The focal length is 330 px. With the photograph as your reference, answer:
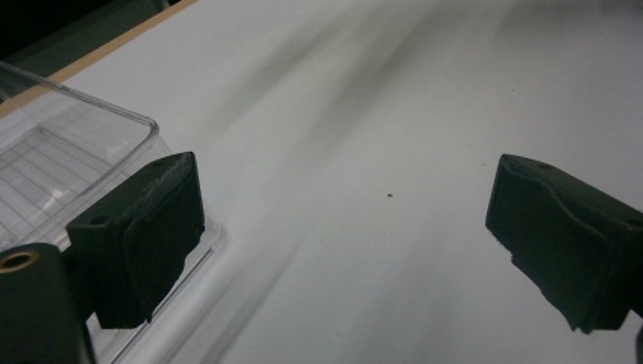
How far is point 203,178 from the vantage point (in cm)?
22.2

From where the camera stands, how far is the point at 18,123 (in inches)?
12.43

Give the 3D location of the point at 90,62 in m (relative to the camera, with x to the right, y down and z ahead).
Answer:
(-0.310, -0.160, 0.437)

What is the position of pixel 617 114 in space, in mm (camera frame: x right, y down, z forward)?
(176, -40, 194)

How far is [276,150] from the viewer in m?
0.227

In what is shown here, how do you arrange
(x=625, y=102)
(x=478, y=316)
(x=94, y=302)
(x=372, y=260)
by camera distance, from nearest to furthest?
(x=94, y=302) → (x=478, y=316) → (x=372, y=260) → (x=625, y=102)

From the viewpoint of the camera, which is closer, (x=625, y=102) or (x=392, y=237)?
(x=392, y=237)

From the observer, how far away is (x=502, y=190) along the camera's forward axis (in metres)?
0.088

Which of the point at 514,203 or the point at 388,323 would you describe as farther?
the point at 388,323

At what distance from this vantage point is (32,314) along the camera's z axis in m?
0.050

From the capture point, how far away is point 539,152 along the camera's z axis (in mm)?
186

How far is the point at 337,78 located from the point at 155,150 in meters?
0.183

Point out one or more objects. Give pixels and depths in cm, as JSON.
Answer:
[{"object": "tray", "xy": [67, 169], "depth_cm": 25.1}]

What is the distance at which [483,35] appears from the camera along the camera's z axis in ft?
0.906

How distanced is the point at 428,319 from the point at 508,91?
0.552ft

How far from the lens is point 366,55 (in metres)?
0.288

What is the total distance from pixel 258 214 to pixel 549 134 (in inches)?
7.01

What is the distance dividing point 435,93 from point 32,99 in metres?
0.285
